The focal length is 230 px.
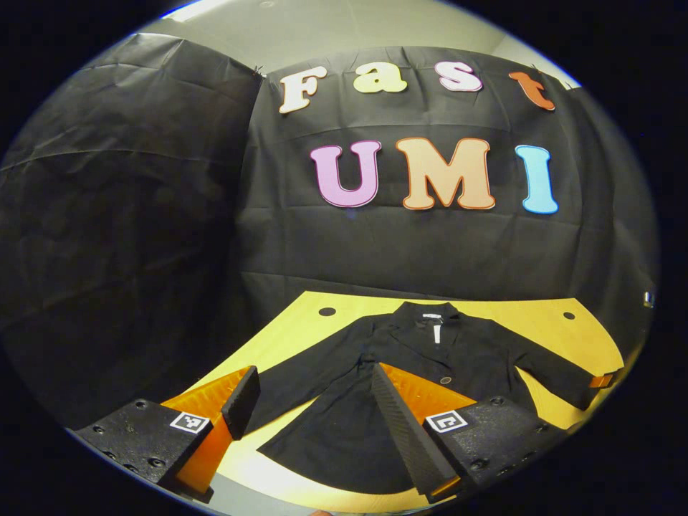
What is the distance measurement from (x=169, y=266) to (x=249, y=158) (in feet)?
2.289

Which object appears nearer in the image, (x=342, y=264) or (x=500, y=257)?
(x=500, y=257)

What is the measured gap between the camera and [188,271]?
68.0cm

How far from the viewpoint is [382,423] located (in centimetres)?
25.8

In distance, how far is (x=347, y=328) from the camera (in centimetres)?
54.7

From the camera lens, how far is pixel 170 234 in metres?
0.586

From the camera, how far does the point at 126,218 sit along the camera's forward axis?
1.302ft

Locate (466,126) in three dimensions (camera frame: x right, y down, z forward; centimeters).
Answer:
(45.6, -52.8, 59.3)

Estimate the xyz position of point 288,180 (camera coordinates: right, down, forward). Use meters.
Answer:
(-0.240, -0.396, 0.936)

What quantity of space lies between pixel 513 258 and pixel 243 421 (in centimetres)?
91.5

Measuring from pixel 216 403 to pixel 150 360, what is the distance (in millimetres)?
705

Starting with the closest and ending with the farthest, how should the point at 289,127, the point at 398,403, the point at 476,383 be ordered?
the point at 398,403 → the point at 476,383 → the point at 289,127

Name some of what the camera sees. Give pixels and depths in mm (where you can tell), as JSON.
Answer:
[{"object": "yellow wooden desk", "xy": [547, 315]}, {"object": "black jacket", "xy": [426, 373], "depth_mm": 362}]

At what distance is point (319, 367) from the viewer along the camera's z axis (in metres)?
0.402

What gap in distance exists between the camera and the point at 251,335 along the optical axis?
106.6 cm

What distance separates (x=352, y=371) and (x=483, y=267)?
0.648 metres

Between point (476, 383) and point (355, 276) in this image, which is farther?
point (355, 276)

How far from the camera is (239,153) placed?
2.925 ft
